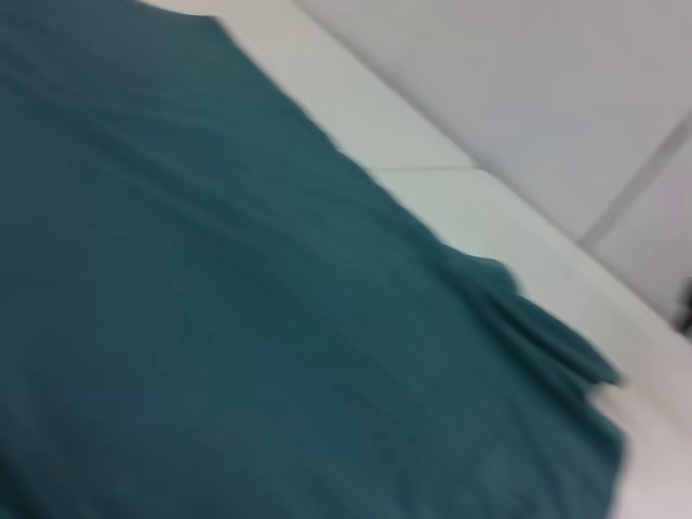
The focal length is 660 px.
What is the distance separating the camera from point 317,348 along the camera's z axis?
1.422 ft

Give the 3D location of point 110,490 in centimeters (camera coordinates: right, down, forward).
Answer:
(-9.8, 9.8, 28.5)

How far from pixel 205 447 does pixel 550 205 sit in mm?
711

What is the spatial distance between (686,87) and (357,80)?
42.7 cm

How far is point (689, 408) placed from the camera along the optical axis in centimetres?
67.1

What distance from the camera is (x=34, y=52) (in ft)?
1.791

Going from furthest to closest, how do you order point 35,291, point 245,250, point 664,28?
1. point 664,28
2. point 245,250
3. point 35,291

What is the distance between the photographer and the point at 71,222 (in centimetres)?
40.8

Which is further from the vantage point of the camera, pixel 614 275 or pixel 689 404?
pixel 614 275

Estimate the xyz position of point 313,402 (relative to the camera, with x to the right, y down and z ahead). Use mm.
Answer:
(-15, 83, 389)

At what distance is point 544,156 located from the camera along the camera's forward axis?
0.909m

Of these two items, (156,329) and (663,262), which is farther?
(663,262)

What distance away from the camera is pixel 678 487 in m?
0.540

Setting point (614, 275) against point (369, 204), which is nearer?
point (369, 204)

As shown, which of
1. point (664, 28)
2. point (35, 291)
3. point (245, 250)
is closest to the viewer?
point (35, 291)

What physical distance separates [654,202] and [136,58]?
24.74 inches

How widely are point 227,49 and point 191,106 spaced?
0.194m

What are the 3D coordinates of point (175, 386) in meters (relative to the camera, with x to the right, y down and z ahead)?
(-0.084, 0.064, 0.340)

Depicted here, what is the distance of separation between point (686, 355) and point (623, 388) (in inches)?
8.20

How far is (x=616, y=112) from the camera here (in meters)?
0.840

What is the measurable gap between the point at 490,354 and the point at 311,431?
0.730ft

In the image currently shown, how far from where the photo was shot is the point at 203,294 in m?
0.416

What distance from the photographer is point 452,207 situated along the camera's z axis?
0.770m
